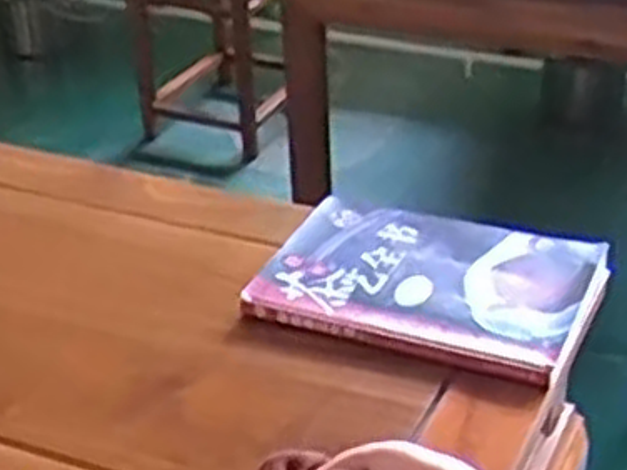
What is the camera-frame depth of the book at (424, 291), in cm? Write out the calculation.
Opposite edges: (265, 263), (594, 319)
Actual size across the view: about 25.5 cm
Apparent size = sqrt((594 - 265)^2 + (319 - 263)^2) = 334 px
Focal length: about 1110 px
Distance = focal length * actual size / apparent size = 1110 * 25.5 / 334 = 84.7 cm
